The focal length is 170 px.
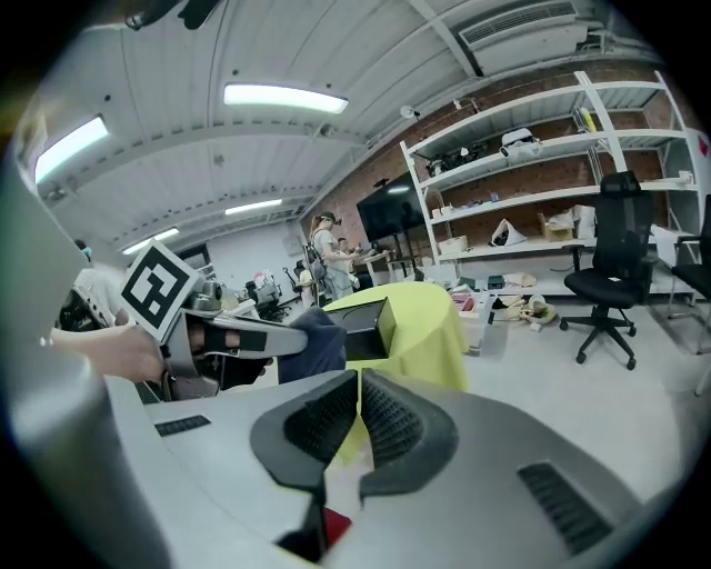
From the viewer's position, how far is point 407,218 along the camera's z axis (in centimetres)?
224.7

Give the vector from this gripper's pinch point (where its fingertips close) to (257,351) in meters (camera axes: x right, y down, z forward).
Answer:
(-0.094, 0.008, 0.035)

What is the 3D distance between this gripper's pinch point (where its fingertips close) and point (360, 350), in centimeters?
26.2

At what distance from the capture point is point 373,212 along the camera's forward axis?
2620 mm

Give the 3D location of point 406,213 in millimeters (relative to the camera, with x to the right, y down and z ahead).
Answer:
(616, -1046, 2227)

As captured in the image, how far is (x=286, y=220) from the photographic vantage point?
17.724 feet

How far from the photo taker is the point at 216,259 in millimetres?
4226

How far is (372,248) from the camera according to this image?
3133 mm

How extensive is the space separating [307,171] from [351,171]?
40.64 inches

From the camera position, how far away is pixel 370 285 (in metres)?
2.905

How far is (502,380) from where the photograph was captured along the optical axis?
0.824 m

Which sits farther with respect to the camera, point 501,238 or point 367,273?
point 367,273

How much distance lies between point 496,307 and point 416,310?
4.519ft

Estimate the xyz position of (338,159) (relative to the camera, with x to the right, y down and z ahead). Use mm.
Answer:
(-517, -2786, 3123)

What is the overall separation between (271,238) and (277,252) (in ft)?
1.735

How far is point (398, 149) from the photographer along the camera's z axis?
7.545 feet

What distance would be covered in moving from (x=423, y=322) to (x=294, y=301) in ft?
17.880

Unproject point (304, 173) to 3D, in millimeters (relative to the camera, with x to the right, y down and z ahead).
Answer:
(-1296, -2591, 3298)

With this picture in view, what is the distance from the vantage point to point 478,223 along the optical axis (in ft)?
6.341

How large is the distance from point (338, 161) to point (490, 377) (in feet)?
14.269

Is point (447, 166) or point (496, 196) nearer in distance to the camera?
point (496, 196)

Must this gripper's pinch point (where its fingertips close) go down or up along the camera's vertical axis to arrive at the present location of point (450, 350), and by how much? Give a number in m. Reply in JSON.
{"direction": "down", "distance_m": 0.110}

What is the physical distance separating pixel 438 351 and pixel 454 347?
0.079 meters

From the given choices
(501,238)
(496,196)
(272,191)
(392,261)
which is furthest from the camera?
(272,191)

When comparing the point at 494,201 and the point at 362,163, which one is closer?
the point at 494,201

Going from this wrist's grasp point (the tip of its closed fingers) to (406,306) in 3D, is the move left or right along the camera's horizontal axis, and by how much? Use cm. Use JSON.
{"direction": "right", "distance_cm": 16.0}

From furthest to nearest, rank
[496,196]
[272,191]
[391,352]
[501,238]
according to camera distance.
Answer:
[272,191]
[501,238]
[496,196]
[391,352]
